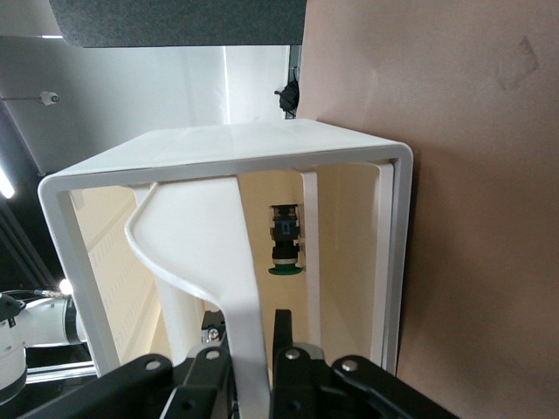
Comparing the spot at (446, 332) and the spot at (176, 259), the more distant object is the spot at (446, 332).
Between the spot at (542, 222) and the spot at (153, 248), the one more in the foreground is the spot at (153, 248).
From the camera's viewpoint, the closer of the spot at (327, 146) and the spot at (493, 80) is the spot at (493, 80).
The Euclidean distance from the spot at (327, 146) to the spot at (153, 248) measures 7.1 in.
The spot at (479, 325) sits 9.0 in from the camera.
